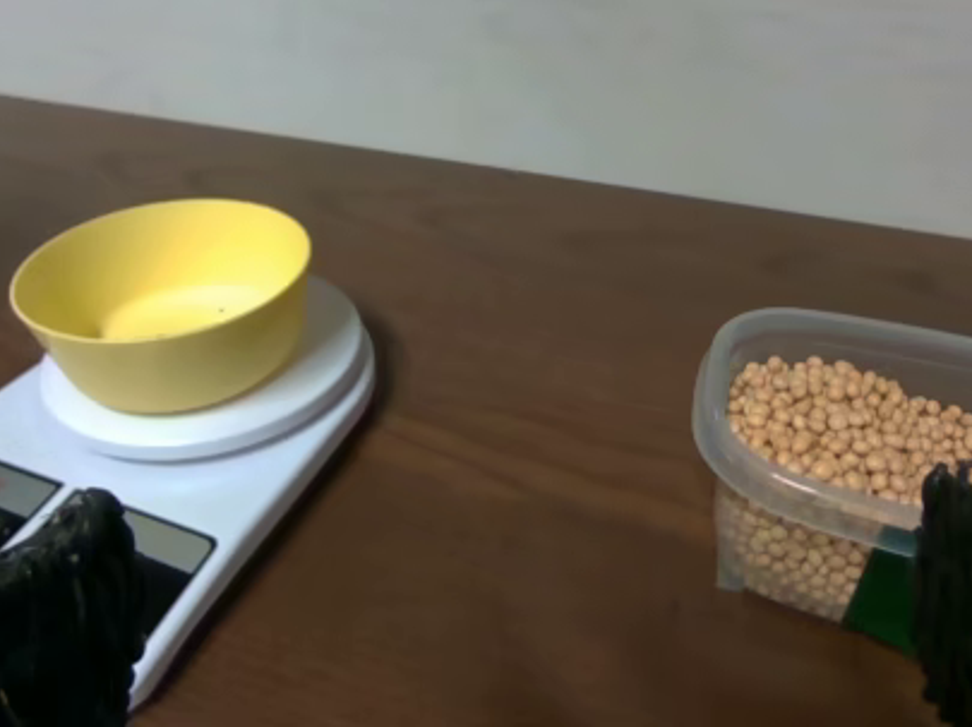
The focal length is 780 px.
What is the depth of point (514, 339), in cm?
43.3
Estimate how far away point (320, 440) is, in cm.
32.5
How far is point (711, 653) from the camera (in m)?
0.27
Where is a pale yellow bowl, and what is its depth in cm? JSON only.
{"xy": [159, 296], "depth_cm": 36.9}
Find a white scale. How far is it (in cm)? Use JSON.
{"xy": [207, 471], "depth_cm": 30.7}
